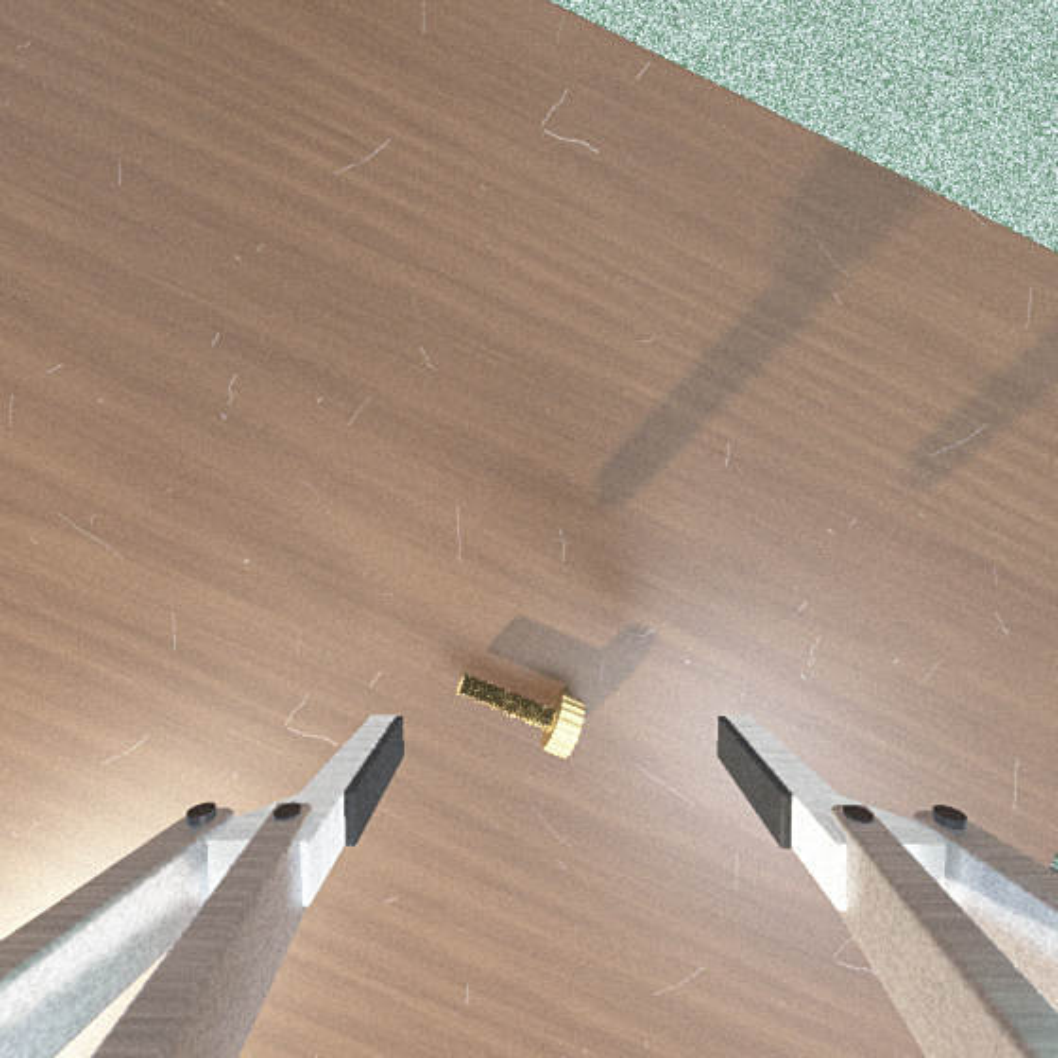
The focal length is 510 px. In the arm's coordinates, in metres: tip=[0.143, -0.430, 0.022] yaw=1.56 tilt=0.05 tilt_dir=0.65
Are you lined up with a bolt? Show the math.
Bolt: at (552, 720)
Where the gripper would land: (551, 673)
Gap right in the image ≈ -0.001 m
Gap up in the image ≈ -0.011 m
Image right, in the arm's axes = (cos(yaw), sin(yaw)) = (cos(1.56), sin(1.56)) = (0.011, 1.000)
Image up, in the arm's axes = (-sin(yaw), cos(yaw)) = (-1.000, 0.011)
Move = gap right × image right + gap up × image up = -0.001 × (0.011, 1.000) + (-0.011) × (-1.000, 0.011) = (0.011, -0.001) m
New position = tip + move = (0.143, -0.430) + (0.011, -0.001) = (0.154, -0.431) m
Distance to move = √(0.011² + (-0.001)²) = 0.011 m
Lined up (within 0.02 m)? 0.011 < 0.02, so yes
